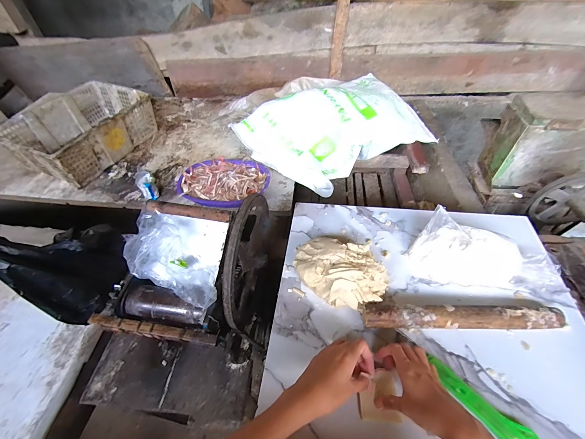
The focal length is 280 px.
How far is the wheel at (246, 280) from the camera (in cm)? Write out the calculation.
Endpoints: (254, 193), (251, 342)
Physical size ≈ 29.5 cm
Size in pixels = √((254 - 251)² + (342 - 193)²) = 149 px
Distance from the camera = focal length · physical size / size in pixels = 280 · 29.5 / 149 = 55.4 cm
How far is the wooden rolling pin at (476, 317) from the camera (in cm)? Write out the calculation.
Endpoints: (361, 314), (566, 322)
Physical size ≈ 32.4 cm
Size in pixels = √((566 - 361)² + (322 - 314)²) = 205 px
Distance from the camera = focal length · physical size / size in pixels = 280 · 32.4 / 205 = 44.3 cm
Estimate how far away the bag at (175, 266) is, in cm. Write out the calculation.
Endpoints: (123, 248), (220, 264)
Physical size ≈ 17.6 cm
Size in pixels = √((220 - 123)² + (264 - 248)²) = 98 px
Distance from the camera = focal length · physical size / size in pixels = 280 · 17.6 / 98 = 50.3 cm
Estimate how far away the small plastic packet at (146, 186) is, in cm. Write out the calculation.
Endpoints: (138, 170), (157, 199)
Physical size ≈ 12.2 cm
Size in pixels = √((157 - 138)² + (199 - 170)²) = 35 px
Distance from the camera = focal length · physical size / size in pixels = 280 · 12.2 / 35 = 97.6 cm
